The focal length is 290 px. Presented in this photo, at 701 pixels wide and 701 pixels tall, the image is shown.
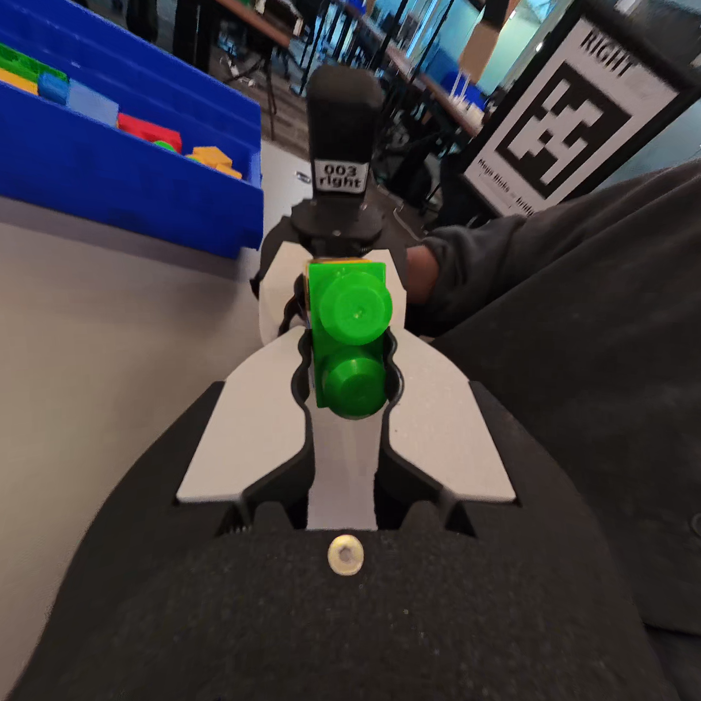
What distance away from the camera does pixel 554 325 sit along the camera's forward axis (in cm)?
33.4

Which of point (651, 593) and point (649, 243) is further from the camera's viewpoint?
point (649, 243)

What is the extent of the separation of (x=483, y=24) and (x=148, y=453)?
278.9 cm

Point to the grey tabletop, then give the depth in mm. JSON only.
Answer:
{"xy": [95, 341], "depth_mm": 229}

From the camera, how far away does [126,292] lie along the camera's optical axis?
264 mm

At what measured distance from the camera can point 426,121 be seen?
301.9 cm

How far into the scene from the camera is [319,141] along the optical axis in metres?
0.19

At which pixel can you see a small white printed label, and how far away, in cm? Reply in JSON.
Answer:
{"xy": [340, 176], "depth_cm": 22.1}

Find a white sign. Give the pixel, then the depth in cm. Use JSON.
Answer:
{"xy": [561, 125], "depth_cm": 52.9}

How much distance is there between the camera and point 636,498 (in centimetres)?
24.9

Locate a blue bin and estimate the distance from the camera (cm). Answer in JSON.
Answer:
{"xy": [125, 178], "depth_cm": 25.4}

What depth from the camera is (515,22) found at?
3.93 m

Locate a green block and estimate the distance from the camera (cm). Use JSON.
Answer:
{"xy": [347, 337], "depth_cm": 10.4}

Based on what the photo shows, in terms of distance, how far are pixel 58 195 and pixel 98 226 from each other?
3.4 centimetres

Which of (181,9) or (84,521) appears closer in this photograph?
(84,521)

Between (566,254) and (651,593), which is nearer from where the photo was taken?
(651,593)

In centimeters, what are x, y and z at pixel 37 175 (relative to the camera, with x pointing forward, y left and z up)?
(24.4, 25.9, 14.5)

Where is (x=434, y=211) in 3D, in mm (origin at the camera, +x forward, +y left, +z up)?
(3091, -885, 1464)

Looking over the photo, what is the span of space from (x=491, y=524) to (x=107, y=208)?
1.234 ft

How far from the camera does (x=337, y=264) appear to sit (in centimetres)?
11.2

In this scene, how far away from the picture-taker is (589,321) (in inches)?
12.22

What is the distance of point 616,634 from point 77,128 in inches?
14.29
